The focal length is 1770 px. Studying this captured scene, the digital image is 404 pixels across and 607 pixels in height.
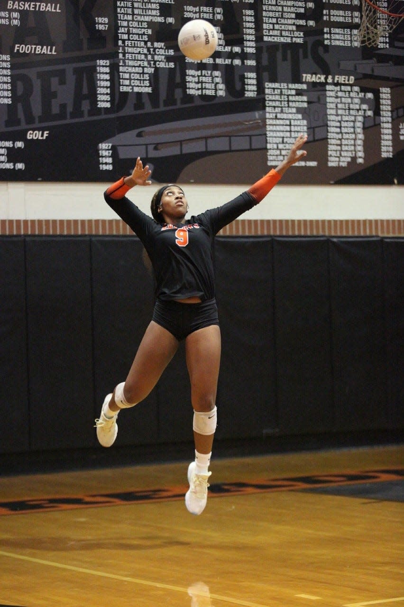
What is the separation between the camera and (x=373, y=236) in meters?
21.4

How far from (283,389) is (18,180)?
4210mm

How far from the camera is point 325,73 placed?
2109cm

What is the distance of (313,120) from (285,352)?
9.11 ft

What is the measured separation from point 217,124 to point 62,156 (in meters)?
2.16

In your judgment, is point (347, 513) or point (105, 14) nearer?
point (347, 513)

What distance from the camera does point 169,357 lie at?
36.5 feet

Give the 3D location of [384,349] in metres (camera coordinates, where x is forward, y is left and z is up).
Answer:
(21.57, -2.22, -0.56)

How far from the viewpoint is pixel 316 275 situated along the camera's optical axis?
2097cm

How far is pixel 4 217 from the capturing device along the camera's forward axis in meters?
18.6

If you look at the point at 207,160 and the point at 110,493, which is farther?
the point at 207,160

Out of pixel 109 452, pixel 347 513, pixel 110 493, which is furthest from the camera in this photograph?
pixel 109 452

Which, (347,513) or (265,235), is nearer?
(347,513)

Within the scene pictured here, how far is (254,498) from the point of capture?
15467 millimetres

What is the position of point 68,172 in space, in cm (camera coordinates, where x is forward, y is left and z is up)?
(1896, 143, 140)

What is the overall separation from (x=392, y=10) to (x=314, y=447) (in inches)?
209

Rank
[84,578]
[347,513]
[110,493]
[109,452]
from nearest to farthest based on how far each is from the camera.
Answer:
[84,578] → [347,513] → [110,493] → [109,452]

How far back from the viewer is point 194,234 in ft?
36.9

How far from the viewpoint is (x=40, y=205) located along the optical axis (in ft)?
61.9

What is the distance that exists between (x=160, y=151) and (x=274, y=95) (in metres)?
1.80

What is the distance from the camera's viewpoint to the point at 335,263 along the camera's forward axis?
69.3 ft

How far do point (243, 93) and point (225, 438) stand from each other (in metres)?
3.97

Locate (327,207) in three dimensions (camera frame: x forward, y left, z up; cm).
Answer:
(2141, -152, 116)
